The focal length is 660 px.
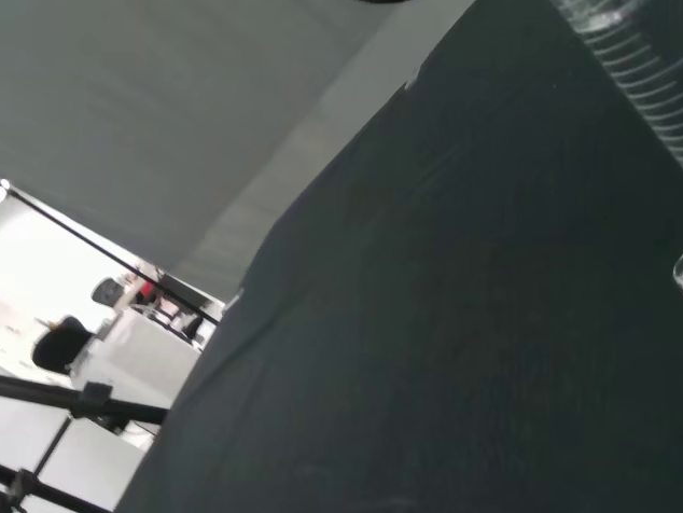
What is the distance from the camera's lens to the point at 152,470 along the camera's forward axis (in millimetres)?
615

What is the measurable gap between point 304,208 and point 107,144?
1.460 metres

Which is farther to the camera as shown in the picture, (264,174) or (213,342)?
(264,174)

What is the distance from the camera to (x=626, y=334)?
19.4cm

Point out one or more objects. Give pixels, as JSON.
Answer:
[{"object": "cylinder", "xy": [644, 65]}]

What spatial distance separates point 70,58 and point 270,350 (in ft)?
5.393

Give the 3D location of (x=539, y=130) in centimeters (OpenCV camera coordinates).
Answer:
(10.2, -6.5, 34.1)

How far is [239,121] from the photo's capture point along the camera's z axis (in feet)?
6.357

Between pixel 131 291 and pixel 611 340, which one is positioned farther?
pixel 131 291

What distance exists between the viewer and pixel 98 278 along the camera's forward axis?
27.787 feet

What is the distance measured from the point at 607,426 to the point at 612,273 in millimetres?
59

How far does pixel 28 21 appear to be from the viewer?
1801mm

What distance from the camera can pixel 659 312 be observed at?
18.8 cm

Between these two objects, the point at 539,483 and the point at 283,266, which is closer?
the point at 539,483

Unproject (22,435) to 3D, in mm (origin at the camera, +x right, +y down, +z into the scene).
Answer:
(-1011, 570, 2110)

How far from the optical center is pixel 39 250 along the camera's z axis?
8.325m

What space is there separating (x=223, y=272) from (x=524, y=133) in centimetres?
215.2

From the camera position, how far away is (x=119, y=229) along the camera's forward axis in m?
2.347
